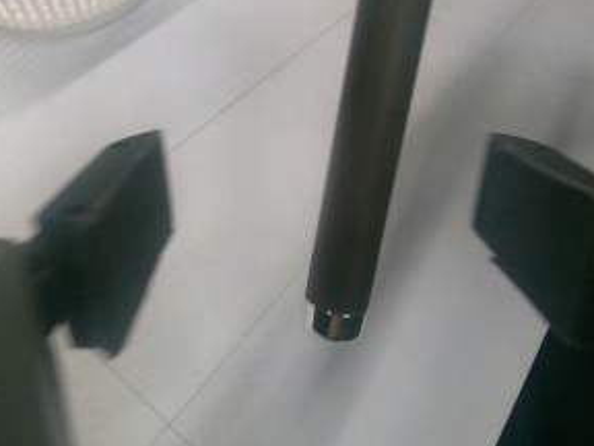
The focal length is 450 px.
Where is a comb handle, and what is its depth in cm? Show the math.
Location: (368, 143)
Endpoints: (334, 135), (401, 151)
Size in pixels = sqrt((401 - 334)^2 + (151 - 135)^2) = 69 px
Actual size: about 1.8 cm
Depth = focal length * actual size / size in pixels = 450 * 1.8 / 69 = 11.7 cm
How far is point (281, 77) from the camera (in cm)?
27.3
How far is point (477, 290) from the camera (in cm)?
22.0
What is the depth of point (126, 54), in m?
0.264
